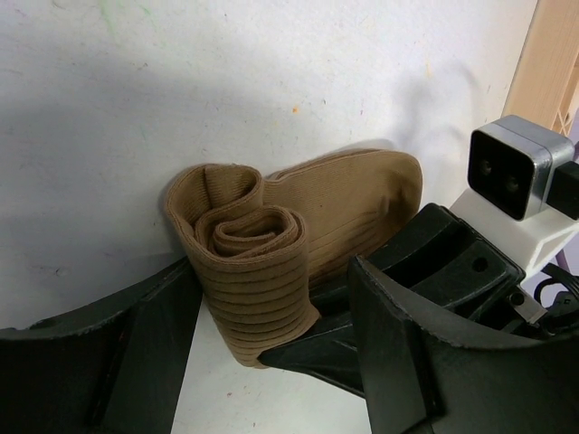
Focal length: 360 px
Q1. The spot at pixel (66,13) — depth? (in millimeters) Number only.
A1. 96

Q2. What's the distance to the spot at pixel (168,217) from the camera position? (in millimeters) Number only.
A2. 130

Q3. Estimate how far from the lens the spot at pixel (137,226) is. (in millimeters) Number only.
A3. 129

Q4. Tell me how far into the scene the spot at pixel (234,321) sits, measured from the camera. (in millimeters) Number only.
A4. 147

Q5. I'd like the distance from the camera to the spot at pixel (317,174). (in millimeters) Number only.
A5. 187

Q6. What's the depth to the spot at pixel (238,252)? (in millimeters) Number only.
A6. 139

